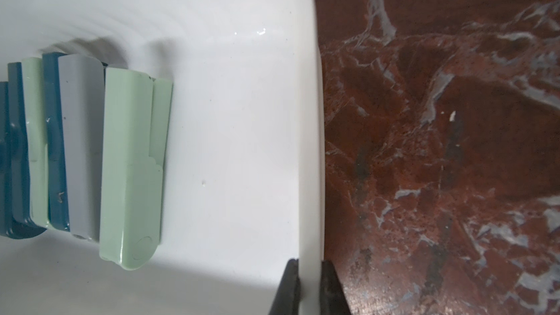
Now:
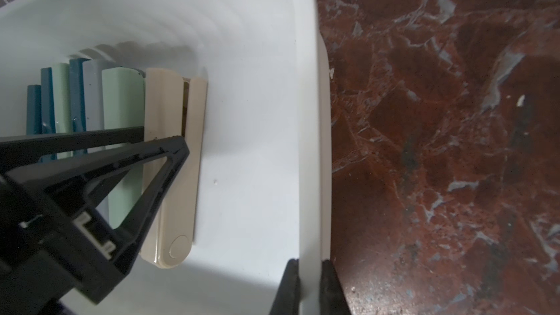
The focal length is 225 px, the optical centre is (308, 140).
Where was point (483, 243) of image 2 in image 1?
[426, 244]
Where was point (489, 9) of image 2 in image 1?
[424, 34]
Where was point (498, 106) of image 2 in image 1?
[434, 121]
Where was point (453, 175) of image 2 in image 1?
[399, 184]
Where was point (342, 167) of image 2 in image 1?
hidden
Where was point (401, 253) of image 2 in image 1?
[356, 257]
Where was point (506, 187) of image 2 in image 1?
[443, 193]
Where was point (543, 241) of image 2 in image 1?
[474, 241]
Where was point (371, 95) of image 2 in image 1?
[326, 111]
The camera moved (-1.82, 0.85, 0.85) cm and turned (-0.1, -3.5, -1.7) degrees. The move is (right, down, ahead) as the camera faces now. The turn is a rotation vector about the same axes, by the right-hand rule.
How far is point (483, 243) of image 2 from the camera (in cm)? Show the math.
Match in image 1: (426, 244)
Lens distortion: small, but non-square pixels can throw off triangulation
Depth ≈ 12.2 cm
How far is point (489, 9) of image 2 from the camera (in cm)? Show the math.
Match in image 1: (424, 34)
Lens distortion: small, but non-square pixels can throw off triangulation
Depth ≈ 12.0 cm
